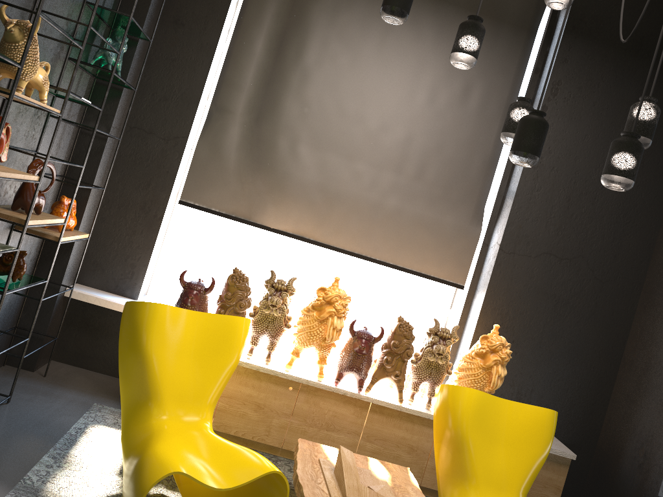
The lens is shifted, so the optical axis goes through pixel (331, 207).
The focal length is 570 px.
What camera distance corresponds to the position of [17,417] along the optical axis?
308 centimetres

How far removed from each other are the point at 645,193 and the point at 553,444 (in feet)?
6.19

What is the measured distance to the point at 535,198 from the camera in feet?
13.4

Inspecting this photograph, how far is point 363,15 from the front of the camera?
165 inches

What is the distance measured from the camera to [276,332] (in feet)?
11.6

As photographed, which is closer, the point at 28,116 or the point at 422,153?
the point at 28,116

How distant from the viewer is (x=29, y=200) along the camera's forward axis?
9.47 ft

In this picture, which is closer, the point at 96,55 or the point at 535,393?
the point at 96,55

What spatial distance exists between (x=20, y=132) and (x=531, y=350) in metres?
3.52

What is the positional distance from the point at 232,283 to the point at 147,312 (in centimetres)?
82

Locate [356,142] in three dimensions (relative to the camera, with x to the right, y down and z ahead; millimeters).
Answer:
(182, -476, 4192)

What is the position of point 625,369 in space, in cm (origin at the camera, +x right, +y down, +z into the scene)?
(208, 115, 406)

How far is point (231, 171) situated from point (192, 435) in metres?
1.97

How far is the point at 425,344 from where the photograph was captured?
3640mm

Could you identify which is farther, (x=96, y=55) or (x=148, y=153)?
(x=148, y=153)

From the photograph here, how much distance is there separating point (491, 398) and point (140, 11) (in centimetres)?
319

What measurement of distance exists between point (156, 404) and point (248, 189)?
6.00 feet

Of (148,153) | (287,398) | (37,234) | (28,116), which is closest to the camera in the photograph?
(28,116)

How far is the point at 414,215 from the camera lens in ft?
13.8

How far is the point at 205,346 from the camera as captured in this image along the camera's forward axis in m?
2.86

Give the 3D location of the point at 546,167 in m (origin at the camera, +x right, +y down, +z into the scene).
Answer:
(1.53, -0.28, 4.08)

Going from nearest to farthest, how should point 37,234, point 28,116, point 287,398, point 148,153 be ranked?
point 28,116, point 37,234, point 287,398, point 148,153

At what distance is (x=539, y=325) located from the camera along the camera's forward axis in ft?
13.4
